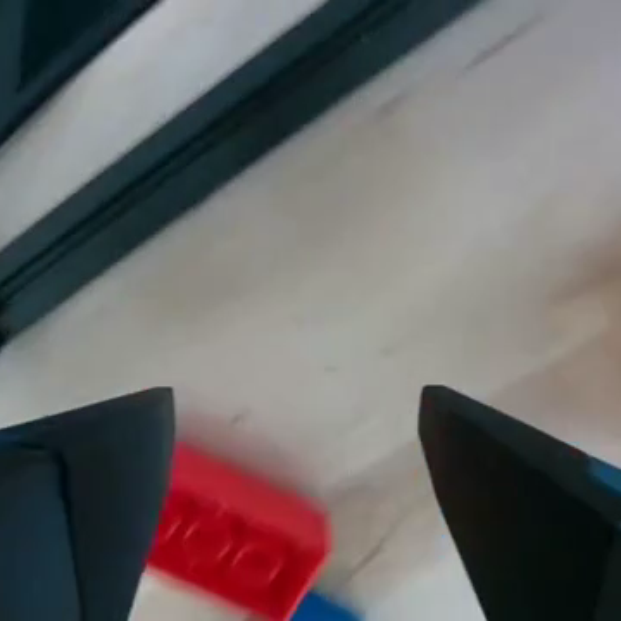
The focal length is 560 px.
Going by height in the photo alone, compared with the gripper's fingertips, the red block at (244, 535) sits lower.
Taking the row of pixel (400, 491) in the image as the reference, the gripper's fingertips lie above it.
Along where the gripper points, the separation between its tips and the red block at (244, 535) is 0.036m.
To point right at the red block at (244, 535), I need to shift 0.011m to the left and 0.061m down.
